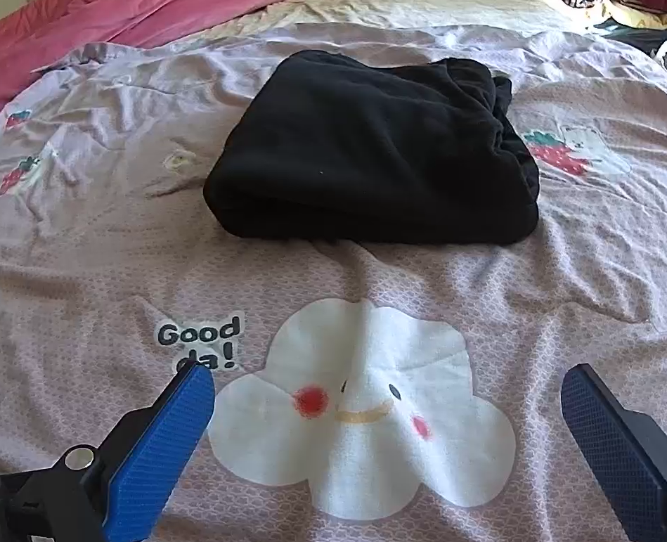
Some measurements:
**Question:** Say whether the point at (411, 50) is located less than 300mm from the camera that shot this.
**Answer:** No.

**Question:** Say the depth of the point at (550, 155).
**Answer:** The z-distance from the camera to the point at (550, 155) is 308mm.

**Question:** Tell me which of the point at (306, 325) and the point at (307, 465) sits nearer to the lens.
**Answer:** In the depth comparison of the point at (306, 325) and the point at (307, 465), the closer one is the point at (307, 465).

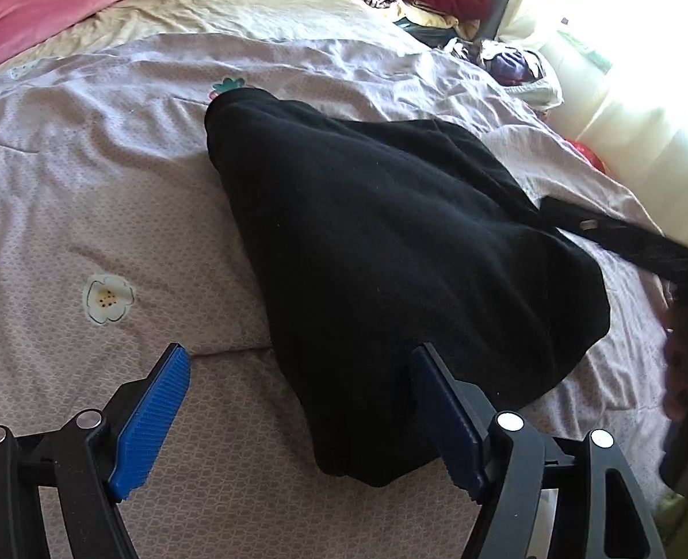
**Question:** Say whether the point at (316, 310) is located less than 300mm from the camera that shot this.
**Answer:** Yes.

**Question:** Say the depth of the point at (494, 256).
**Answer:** The z-distance from the camera to the point at (494, 256) is 160mm.

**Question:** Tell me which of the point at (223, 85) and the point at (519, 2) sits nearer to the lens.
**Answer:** In the depth comparison of the point at (223, 85) and the point at (519, 2), the closer one is the point at (223, 85).

